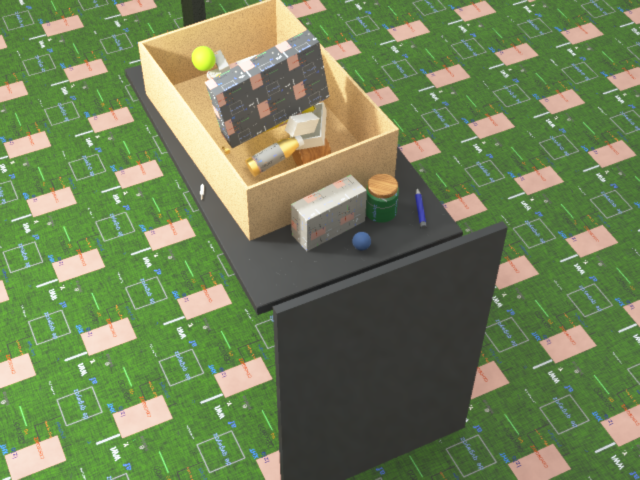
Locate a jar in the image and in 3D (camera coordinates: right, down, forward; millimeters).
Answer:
(382, 198), at (144, -96, 2362)

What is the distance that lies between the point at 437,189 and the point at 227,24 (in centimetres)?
106.4

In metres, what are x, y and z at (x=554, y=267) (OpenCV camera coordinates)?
(0.740, 0.087, 3.230)

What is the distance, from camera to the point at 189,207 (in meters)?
3.390

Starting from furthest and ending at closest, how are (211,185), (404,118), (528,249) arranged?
(404,118) > (528,249) > (211,185)

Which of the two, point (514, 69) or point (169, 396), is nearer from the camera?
point (169, 396)

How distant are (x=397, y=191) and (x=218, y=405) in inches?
35.33

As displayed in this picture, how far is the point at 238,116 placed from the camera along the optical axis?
236.5 centimetres

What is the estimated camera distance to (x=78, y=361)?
9.779 ft

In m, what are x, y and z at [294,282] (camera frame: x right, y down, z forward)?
(-0.057, 0.096, 2.304)

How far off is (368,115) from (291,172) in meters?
0.307

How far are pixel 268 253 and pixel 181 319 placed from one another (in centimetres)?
81.0

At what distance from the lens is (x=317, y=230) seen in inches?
91.94

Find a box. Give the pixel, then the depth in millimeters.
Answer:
(269, 88), 2355 millimeters

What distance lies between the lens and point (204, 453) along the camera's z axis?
9.135 feet

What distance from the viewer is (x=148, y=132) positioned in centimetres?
363.0

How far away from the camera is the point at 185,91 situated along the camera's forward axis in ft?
8.961

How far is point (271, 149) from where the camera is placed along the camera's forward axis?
95.61 inches

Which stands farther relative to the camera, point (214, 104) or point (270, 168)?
point (270, 168)
